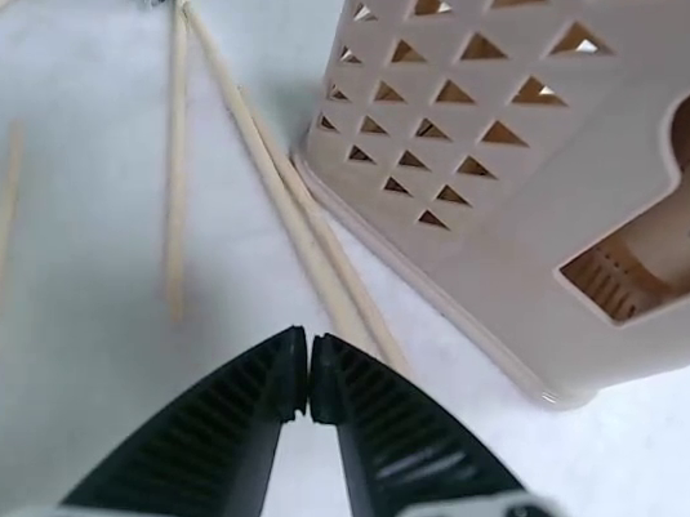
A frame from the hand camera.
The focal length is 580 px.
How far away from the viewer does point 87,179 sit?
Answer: 8.2 inches.
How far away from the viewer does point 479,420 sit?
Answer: 8.2 inches.
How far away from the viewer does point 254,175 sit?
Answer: 8.9 inches.
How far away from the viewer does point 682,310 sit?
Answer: 5.9 inches.
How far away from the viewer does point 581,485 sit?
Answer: 8.2 inches.
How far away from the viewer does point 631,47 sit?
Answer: 4.5 inches.
